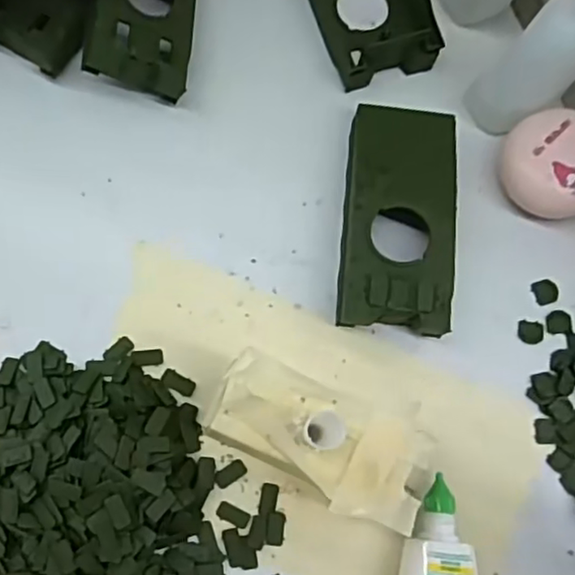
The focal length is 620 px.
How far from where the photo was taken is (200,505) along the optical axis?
249mm

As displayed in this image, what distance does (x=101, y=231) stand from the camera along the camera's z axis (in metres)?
0.28

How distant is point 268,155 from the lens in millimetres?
308

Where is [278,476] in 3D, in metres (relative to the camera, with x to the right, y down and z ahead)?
(-0.005, 0.083, 0.262)

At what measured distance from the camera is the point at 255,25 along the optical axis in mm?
322

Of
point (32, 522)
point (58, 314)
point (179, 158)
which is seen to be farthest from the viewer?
point (179, 158)

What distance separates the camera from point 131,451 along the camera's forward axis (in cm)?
23.8

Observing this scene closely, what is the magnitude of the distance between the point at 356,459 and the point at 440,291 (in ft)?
0.27

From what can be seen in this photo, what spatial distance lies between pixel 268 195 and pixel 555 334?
0.475 ft

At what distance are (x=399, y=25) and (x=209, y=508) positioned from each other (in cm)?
24.9

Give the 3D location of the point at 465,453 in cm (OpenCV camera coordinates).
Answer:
(7.7, 7.5, 28.2)

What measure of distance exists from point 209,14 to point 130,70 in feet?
0.19

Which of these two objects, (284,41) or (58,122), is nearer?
(58,122)

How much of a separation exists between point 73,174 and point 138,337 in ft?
0.27

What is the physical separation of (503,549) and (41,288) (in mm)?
235

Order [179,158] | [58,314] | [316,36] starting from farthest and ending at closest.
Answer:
[316,36]
[179,158]
[58,314]

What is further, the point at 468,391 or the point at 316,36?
the point at 316,36

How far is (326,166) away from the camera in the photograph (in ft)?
1.02

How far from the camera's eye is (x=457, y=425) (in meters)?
0.28

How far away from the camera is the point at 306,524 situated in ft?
0.85

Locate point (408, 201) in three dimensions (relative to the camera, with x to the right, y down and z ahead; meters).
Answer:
(0.050, -0.035, 0.293)

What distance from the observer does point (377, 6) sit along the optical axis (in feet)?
1.12

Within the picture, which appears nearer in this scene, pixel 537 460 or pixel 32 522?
pixel 32 522
